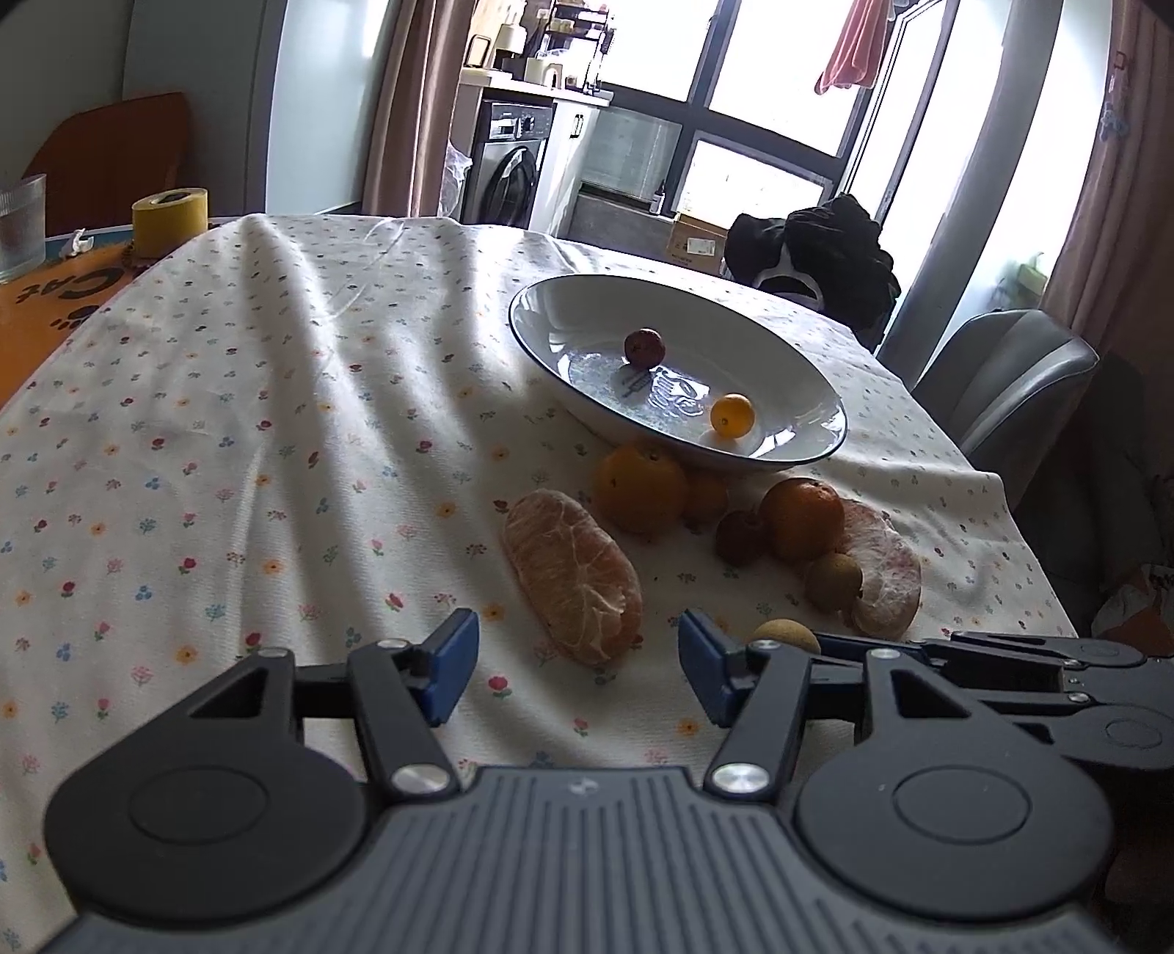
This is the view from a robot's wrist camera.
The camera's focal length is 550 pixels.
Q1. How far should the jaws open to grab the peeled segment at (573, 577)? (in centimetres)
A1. I'd estimate 3.8 centimetres.

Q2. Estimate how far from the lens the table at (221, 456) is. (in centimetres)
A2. That's 20.5 centimetres.

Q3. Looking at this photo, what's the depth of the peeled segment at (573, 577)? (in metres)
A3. Estimated at 0.189 metres.

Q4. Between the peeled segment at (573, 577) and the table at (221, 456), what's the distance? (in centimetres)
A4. It comes to 16.4 centimetres.

